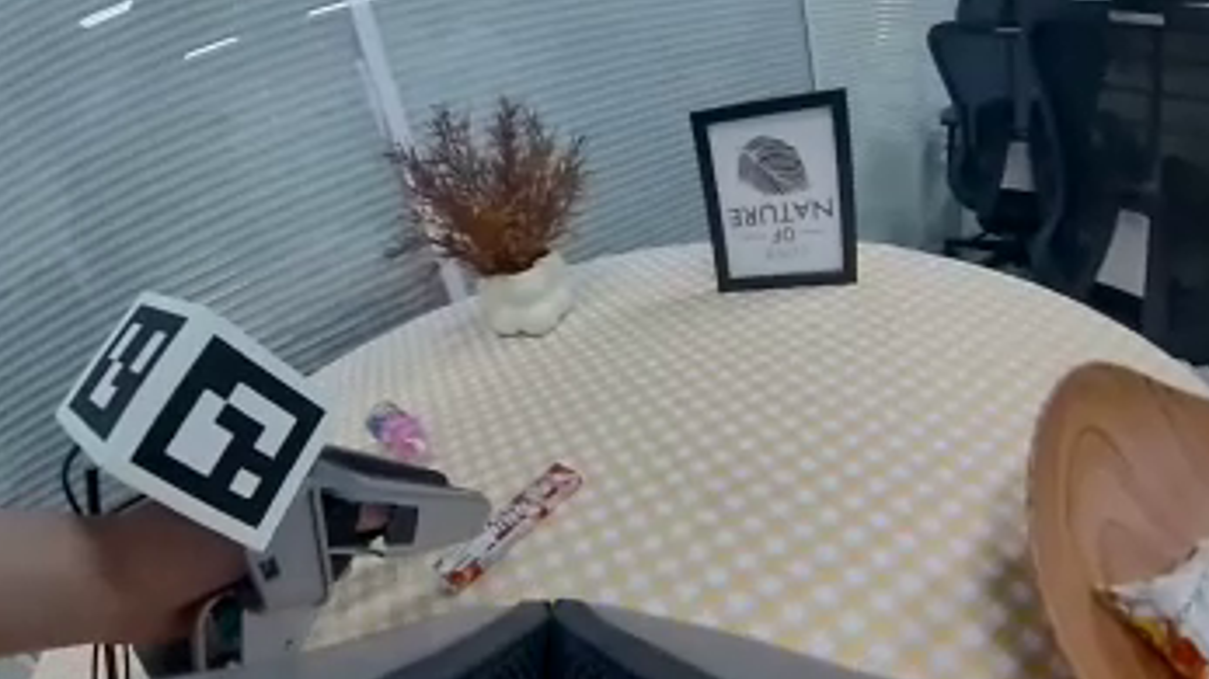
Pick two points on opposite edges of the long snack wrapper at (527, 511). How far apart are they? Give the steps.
Real size ≈ 11.9 cm
Endpoints: (440, 582), (575, 473)
Size in the image = √((575 - 440)² + (582 - 473)²) = 174 px
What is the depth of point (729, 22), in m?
1.052
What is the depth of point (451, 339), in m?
0.672
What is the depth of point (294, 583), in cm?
18.3
